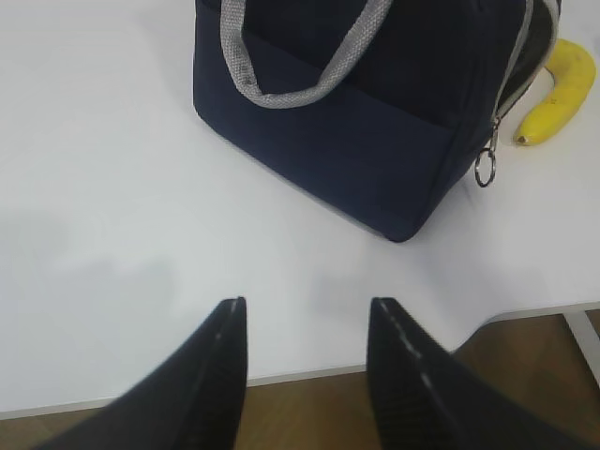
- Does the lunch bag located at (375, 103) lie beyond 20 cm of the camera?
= Yes
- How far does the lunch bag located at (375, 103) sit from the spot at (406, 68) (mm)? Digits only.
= 29
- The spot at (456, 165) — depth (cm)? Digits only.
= 29.4
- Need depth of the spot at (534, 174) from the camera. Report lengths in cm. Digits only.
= 39.5
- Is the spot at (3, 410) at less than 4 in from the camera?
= No
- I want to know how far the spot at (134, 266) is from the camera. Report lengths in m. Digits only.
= 0.311
